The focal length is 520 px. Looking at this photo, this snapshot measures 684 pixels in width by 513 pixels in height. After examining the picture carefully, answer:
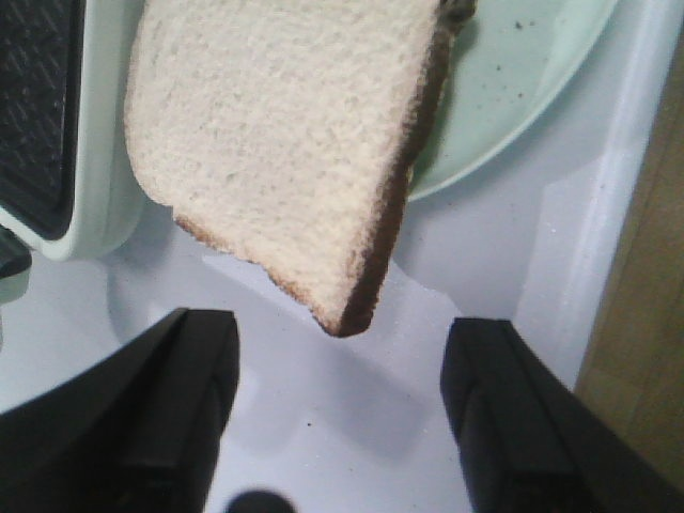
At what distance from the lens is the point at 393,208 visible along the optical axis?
0.510 feet

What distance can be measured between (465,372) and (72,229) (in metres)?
0.200

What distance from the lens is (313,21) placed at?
16.9cm

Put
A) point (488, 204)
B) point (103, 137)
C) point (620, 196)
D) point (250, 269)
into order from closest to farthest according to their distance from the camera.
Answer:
point (620, 196), point (488, 204), point (103, 137), point (250, 269)

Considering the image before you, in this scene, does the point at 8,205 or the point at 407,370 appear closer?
the point at 407,370

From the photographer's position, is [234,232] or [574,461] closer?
[574,461]

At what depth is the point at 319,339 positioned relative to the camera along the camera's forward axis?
22.9cm

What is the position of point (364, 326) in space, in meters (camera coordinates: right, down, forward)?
(0.007, 0.029, 0.165)

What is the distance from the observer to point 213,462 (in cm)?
9.5

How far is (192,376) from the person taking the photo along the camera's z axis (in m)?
0.091

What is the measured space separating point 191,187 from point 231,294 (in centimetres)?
7.5

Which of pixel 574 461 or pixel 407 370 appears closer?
pixel 574 461

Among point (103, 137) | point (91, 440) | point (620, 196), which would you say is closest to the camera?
point (91, 440)

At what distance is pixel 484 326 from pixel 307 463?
0.531ft

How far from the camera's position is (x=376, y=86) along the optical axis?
0.509ft

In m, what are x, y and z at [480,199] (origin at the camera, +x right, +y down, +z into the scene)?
(0.047, -0.011, 0.179)

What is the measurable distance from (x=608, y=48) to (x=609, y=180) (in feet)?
0.123

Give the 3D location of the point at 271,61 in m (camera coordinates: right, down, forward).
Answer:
(-0.024, -0.058, 0.179)

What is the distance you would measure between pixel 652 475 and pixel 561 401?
0.017m

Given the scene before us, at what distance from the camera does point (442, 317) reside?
0.192 meters

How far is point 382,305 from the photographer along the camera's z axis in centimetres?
20.8

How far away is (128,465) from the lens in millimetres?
72

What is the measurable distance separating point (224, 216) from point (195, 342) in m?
0.098
